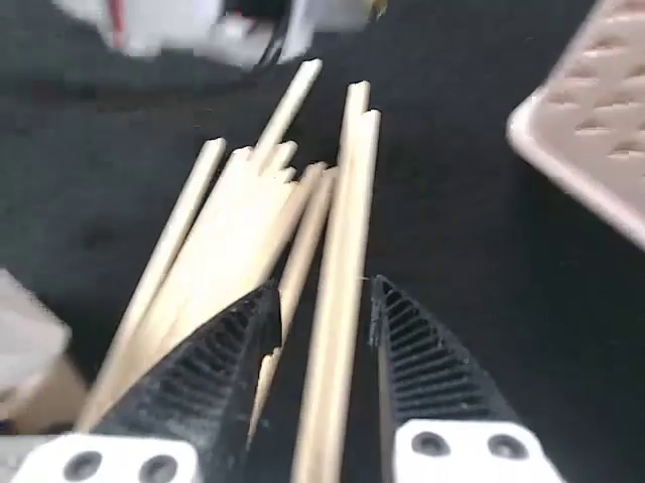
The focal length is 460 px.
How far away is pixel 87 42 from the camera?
0.757ft

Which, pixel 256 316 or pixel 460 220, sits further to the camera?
pixel 460 220

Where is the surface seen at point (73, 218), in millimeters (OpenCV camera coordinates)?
(-107, -7, 203)

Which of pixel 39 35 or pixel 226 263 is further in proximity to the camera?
pixel 39 35

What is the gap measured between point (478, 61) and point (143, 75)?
16.7cm

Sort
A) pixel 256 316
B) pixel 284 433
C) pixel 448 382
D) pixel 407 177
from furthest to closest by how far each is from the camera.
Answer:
pixel 407 177, pixel 284 433, pixel 256 316, pixel 448 382

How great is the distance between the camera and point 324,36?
23.5cm

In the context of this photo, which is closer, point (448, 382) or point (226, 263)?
point (448, 382)

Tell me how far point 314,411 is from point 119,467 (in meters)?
0.111

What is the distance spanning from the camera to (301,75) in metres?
0.227

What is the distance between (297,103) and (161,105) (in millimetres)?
66

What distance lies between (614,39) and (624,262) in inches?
3.74

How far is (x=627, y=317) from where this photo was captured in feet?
0.614

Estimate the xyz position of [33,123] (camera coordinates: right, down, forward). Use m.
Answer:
(-0.135, -0.053, 0.219)

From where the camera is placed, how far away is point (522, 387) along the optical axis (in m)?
0.178

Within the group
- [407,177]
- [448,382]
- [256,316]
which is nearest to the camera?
[448,382]

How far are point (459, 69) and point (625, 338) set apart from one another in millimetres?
143

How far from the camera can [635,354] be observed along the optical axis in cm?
18.2

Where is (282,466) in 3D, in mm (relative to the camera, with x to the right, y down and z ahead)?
(-12, 85, 168)

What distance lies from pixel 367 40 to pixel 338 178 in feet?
0.263

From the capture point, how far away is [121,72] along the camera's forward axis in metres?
0.226

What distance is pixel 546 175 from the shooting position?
20.9 cm

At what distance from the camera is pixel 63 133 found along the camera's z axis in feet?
0.712
